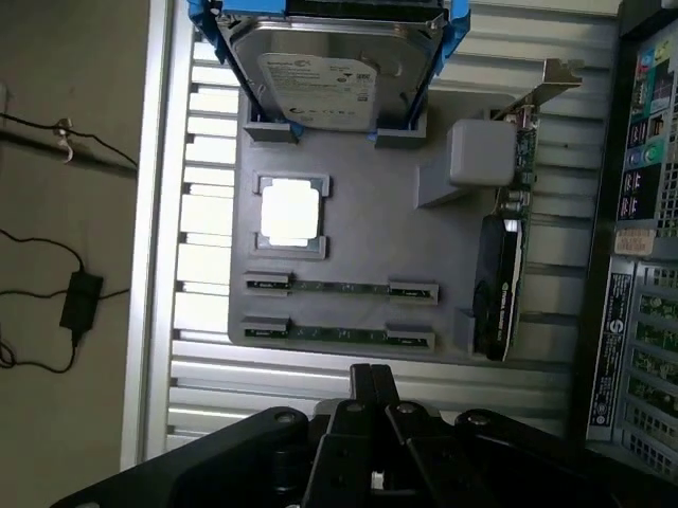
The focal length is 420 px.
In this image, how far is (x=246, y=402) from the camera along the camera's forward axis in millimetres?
340

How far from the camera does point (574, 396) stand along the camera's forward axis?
0.322 m

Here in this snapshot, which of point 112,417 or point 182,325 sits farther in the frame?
point 112,417

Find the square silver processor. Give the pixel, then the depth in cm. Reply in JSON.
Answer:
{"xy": [291, 212], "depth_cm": 31.2}

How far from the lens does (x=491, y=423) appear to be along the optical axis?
102 mm

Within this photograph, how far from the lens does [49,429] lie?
1239mm

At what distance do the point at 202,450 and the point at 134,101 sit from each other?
132.8 centimetres

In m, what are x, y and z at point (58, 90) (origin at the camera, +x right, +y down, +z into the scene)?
(-0.812, -0.490, 1.197)

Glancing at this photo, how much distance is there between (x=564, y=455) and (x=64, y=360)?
1.443m

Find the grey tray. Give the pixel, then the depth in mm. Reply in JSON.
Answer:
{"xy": [360, 222], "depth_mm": 324}

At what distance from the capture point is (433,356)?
0.332 meters

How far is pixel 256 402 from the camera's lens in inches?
13.37

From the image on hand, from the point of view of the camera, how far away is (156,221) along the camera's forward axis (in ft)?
1.110

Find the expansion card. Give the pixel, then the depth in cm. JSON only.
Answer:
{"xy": [498, 286], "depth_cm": 25.6}

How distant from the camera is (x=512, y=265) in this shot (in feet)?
0.824

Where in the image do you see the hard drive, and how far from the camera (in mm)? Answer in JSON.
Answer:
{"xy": [328, 68], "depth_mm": 211}

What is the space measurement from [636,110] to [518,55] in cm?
9.5

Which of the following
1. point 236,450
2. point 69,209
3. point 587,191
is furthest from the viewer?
point 69,209

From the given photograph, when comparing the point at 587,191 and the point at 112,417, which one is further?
the point at 112,417

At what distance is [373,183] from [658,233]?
0.194m

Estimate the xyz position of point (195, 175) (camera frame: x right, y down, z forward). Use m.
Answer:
(-0.115, -0.067, 0.334)

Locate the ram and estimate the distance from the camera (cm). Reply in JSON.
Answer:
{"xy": [339, 336], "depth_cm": 32.9}
